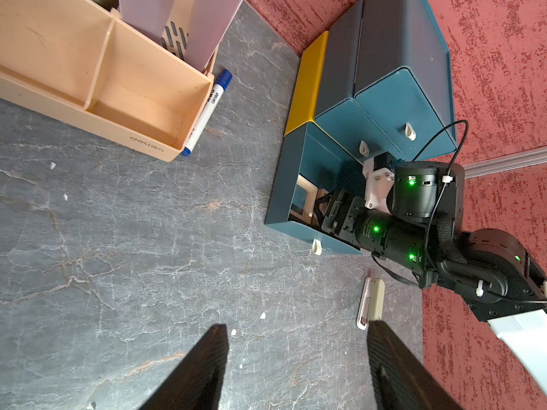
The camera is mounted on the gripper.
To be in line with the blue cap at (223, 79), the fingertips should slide 109 mm to the left.
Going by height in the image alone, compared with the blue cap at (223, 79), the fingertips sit lower.
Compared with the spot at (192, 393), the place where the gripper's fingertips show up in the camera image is higher.
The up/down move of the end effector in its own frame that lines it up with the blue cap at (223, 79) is 84 mm up.
